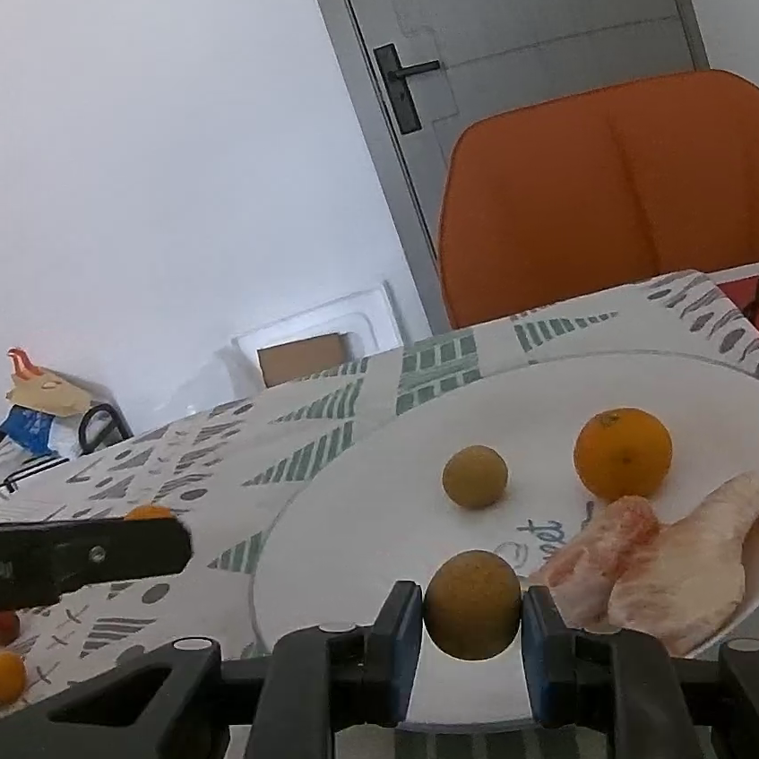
What does the yellowish fruit at (474, 475) measure across?
2.7 cm

What distance is the small orange fruit at (6, 674) from the camera at?
26.0 cm

How far off is the yellowish fruit at (474, 475) from whoever took this picture?
27.6 cm

